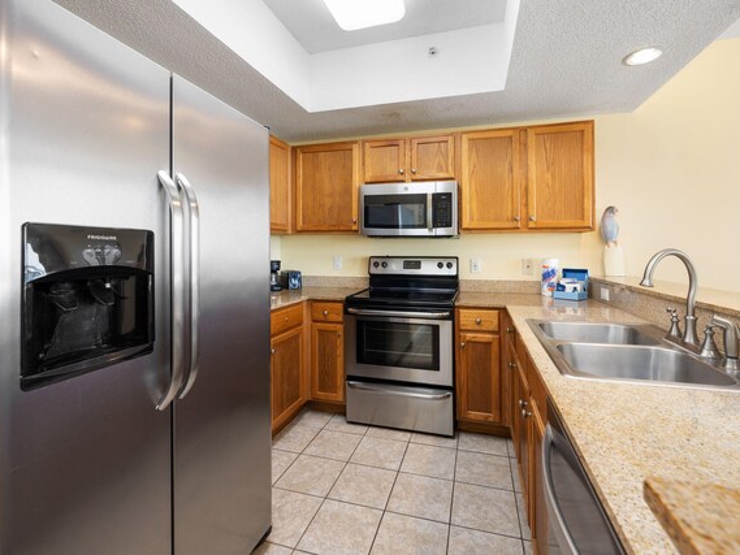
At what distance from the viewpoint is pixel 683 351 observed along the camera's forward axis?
121 centimetres

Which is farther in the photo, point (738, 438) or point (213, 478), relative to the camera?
point (213, 478)

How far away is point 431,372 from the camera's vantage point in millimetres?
2338

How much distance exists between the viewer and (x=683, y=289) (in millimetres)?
1725

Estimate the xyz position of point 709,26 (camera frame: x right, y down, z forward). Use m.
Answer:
(1.48, -1.09, 1.50)

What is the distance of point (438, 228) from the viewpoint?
2.58 metres

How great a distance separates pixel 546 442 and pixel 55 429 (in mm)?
1141

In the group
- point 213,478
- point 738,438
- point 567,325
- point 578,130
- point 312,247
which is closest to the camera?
point 738,438

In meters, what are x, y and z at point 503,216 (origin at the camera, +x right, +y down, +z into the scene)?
(0.97, -0.44, 2.55)

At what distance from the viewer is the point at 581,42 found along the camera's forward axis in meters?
1.65

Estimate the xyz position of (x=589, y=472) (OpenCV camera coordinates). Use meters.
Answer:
(0.36, 0.32, 0.57)

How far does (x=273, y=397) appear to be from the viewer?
2258 mm

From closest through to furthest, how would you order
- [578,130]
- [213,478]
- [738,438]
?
[738,438], [213,478], [578,130]

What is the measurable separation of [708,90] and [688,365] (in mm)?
2378

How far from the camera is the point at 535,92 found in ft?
7.20

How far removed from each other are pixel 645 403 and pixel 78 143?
1.40 m

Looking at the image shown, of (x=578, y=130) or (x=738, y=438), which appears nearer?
(x=738, y=438)

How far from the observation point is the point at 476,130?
2569 mm

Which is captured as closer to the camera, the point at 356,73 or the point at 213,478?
the point at 213,478

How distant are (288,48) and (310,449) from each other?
8.33ft

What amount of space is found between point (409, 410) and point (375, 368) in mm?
351

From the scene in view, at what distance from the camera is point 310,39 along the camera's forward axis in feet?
7.89

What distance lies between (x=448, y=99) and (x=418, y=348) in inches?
65.2
